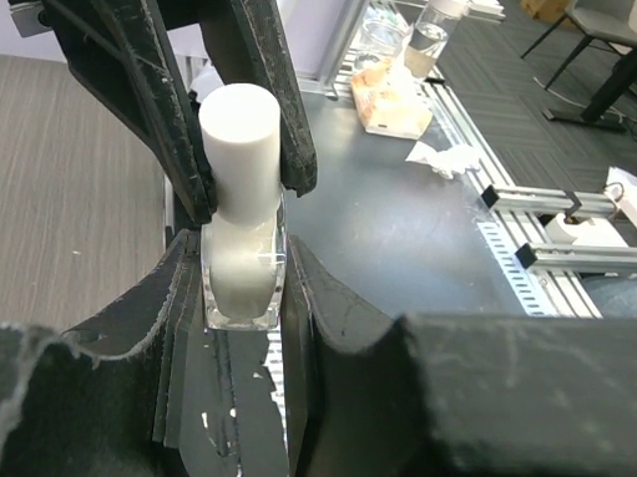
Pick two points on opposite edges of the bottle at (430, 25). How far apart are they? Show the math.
Real size ≈ 6.4 cm
Edge pixels: (419, 18), (449, 37)
Size in the image = √((449 - 419)² + (37 - 18)²) = 36 px
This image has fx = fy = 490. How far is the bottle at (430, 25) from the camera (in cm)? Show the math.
Depth = focal length × real size / size in the image = 490 × 6.4 / 36 = 87.1 cm
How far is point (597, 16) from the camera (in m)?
2.809
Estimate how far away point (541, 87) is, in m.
3.045
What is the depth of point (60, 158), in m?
0.614
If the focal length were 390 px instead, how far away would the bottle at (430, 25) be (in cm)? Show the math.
Depth = focal length × real size / size in the image = 390 × 6.4 / 36 = 69.3 cm
